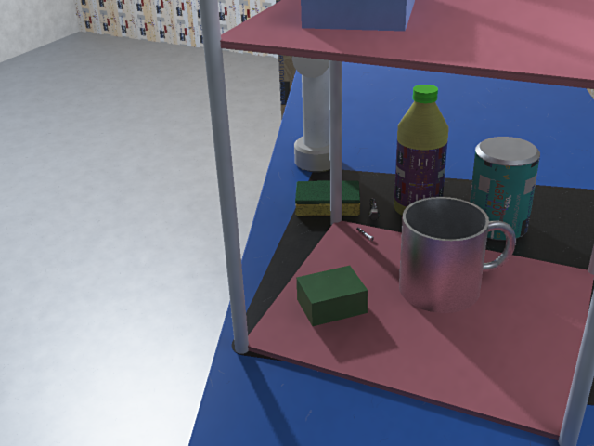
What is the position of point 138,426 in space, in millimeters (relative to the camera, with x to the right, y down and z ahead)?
(-397, 511, 1756)

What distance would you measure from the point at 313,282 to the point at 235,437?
193mm

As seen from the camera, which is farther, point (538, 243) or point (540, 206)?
point (540, 206)

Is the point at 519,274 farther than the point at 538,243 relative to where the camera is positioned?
No

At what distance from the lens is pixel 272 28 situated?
0.567m

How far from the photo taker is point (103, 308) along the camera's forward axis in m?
2.169

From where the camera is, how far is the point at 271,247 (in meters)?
0.870

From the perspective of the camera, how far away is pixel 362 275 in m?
0.802

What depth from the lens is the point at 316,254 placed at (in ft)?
2.764

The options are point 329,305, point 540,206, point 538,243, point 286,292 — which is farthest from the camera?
point 540,206

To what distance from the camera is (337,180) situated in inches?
34.30

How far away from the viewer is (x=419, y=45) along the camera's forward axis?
1.696 ft

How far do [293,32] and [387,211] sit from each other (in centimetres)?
42.0

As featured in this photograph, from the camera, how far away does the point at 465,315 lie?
28.97 inches

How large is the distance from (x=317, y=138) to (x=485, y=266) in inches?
13.85

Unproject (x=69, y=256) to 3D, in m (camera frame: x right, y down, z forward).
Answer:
(-0.790, 0.117, 2.424)

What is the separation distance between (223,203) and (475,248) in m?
0.264
